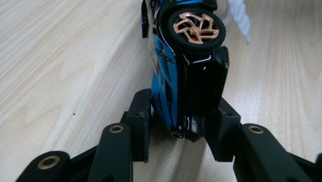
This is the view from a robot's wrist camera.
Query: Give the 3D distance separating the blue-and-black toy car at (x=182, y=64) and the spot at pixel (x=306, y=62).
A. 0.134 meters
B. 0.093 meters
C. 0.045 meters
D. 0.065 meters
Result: A.
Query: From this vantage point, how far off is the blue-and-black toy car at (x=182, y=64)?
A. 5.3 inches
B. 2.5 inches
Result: B.
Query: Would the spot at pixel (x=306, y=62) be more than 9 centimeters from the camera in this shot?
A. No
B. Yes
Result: B.
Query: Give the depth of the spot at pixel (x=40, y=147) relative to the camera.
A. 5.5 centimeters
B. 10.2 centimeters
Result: B.
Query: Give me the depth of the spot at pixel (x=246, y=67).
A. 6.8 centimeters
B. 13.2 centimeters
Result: B.
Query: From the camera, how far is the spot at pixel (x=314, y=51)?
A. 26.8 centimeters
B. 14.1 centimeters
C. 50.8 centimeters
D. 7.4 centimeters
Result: B.
